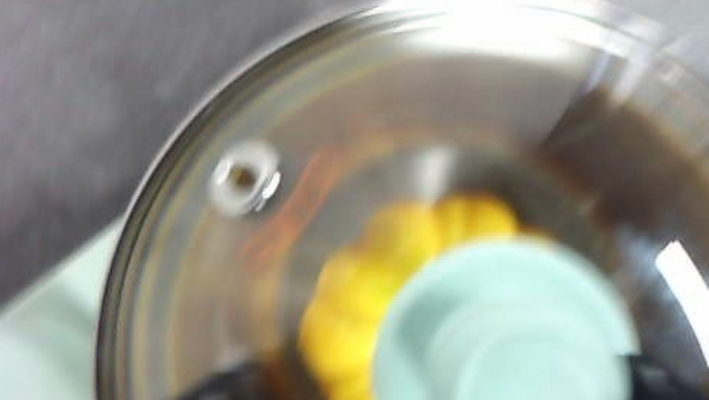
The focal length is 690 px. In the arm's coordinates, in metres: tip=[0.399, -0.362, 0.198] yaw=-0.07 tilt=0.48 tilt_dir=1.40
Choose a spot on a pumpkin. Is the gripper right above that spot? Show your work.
Pumpkin: at (342, 311)
Where the gripper would land: (446, 378)
Error right in the picture ≈ -0.024 m
Error up in the picture ≈ 0.011 m
Picture right, in the arm's axes = (cos(yaw), sin(yaw)) = (cos(-0.07), sin(-0.07)) = (0.998, -0.070)
Picture up, in the arm's axes = (-sin(yaw), cos(yaw)) = (0.070, 0.998)
Move = error right × picture right + error up × picture up = -0.024 × (0.998, -0.070) + 0.011 × (0.070, 0.998) = (-0.023, 0.013) m
New position = tip + move = (0.399, -0.362) + (-0.023, 0.013) = (0.376, -0.349) m
Distance to move = √((-0.023)² + 0.013²) = 0.026 m
Lined up (within 0.02 m)? 0.026 ≥ 0.02, so no
